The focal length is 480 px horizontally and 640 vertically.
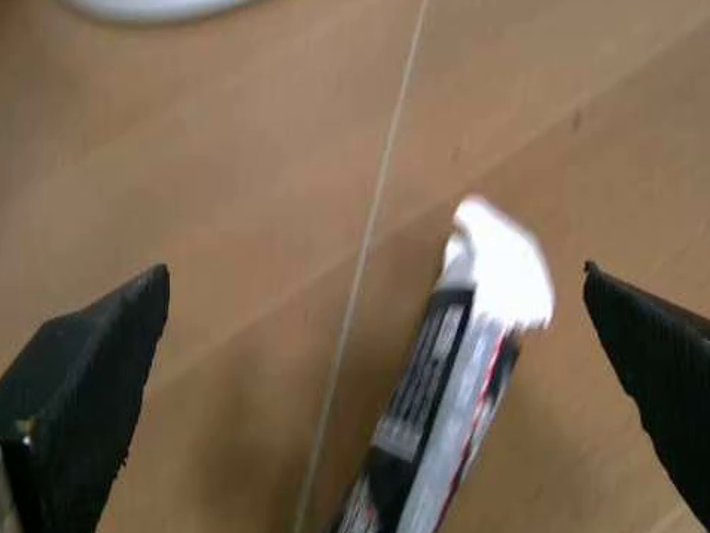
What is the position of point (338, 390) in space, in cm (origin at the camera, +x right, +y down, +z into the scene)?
(-0.8, 4.3, 21.9)

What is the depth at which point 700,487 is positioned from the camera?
0.090 metres

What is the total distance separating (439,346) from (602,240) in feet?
0.361

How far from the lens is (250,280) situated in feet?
0.819

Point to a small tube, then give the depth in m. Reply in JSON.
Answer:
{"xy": [448, 433], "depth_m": 0.169}

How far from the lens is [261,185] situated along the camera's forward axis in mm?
278

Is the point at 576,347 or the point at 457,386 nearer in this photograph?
the point at 457,386

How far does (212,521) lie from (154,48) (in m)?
0.267

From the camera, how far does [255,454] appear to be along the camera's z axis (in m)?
0.209

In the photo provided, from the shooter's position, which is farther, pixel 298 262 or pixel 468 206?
pixel 298 262

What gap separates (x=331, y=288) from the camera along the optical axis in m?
0.243

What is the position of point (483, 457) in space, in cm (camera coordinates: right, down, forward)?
(5.2, 5.9, 20.0)

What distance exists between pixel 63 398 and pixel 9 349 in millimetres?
223

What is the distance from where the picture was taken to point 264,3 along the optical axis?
0.356 m

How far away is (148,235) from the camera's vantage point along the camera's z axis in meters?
0.270

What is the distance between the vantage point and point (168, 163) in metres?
0.293

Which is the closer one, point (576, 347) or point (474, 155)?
point (576, 347)

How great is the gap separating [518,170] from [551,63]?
0.071 m
